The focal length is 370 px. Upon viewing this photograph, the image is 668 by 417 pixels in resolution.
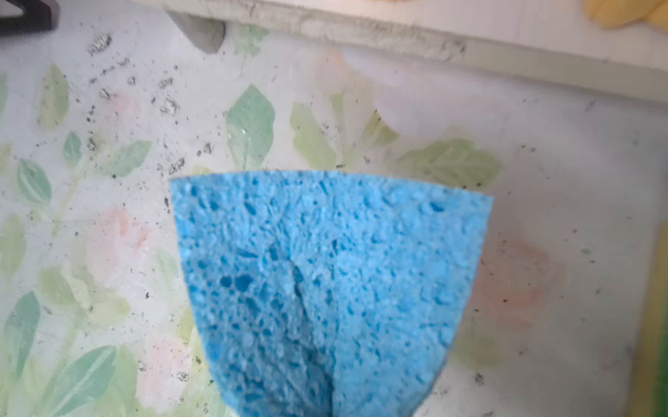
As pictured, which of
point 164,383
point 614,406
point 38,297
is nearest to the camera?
point 614,406

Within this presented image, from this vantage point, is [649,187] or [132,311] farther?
[132,311]

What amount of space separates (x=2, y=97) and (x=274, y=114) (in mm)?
194

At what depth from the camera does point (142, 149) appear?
227 millimetres

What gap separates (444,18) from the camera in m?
0.145

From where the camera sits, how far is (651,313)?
0.169m

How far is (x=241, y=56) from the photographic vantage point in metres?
0.230

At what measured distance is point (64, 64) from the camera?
0.815 feet

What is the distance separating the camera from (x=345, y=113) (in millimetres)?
214

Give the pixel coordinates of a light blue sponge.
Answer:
(323,286)

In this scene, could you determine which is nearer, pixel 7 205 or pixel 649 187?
pixel 649 187

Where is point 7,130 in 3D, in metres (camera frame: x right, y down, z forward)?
(-0.219, -0.049, 0.245)

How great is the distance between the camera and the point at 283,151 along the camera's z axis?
0.214 metres

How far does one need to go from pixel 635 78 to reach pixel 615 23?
21 millimetres

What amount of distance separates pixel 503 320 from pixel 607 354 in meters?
0.048

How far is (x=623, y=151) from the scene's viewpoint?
18.9cm

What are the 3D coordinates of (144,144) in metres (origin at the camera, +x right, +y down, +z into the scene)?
(-0.118, -0.036, 0.228)

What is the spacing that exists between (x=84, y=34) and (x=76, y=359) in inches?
7.77
